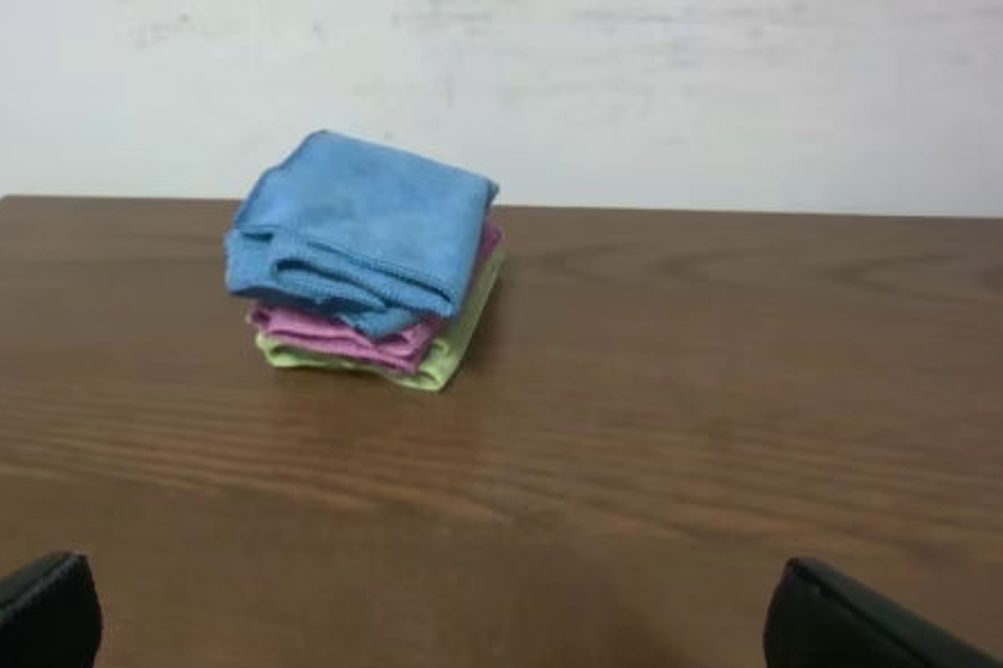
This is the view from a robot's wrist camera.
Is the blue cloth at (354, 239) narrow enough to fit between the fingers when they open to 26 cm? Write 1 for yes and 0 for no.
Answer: 1
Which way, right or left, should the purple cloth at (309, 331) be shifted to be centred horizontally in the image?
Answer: Right.
